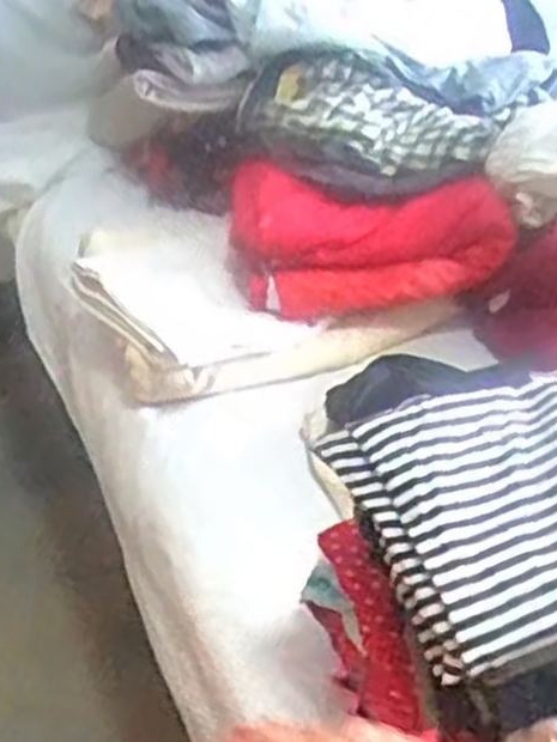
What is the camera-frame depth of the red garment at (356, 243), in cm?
101.0
